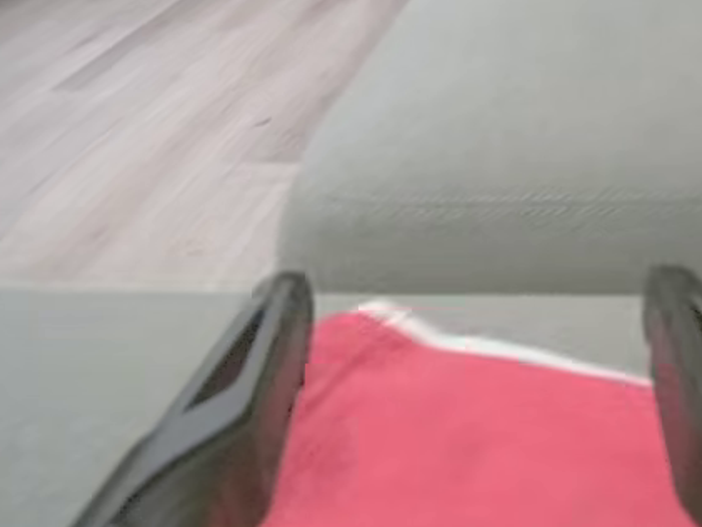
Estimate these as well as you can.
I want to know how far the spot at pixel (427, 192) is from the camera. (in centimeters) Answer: Roughly 50.4 cm.
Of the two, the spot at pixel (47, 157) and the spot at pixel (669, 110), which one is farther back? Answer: The spot at pixel (47, 157).
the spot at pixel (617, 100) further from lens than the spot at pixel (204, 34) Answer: No.
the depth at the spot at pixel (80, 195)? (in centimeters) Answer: Roughly 135.5 cm.
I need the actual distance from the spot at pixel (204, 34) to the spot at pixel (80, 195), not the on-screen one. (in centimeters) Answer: Roughly 67.8 cm.
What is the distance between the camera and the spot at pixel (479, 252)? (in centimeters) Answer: Roughly 48.9 cm.
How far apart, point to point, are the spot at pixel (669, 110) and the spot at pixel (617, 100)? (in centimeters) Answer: Roughly 3.4 cm.
